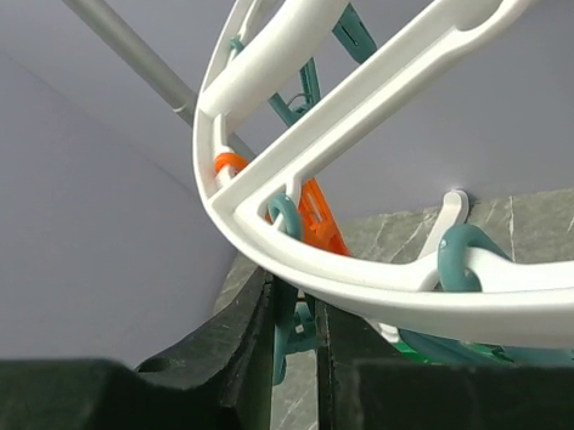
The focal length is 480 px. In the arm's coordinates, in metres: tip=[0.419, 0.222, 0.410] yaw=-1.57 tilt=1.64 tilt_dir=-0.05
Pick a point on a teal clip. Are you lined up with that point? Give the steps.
Teal clip: pixel (349, 32)
Going straight down, the gripper lands at: (297, 277)
Error right in the image ~ 0.036 m
Error up in the image ~ 0.096 m
Image right, in the arm's axes = (cos(yaw), sin(yaw)) = (cos(-1.57), sin(-1.57)) = (0.001, -1.000)
Image up, in the arm's axes = (-sin(yaw), cos(yaw)) = (1.000, 0.001)
Move = error right * image right + error up * image up = 0.036 * (0.001, -1.000) + 0.096 * (1.000, 0.001) = (0.096, -0.036) m
New position = tip + move = (0.419, 0.222) + (0.096, -0.036) = (0.515, 0.186) m
Distance to move = sqrt(0.096**2 + (-0.036)**2) = 0.103 m
Lined up (within 0.02 m)? 0.103 >= 0.02, so no
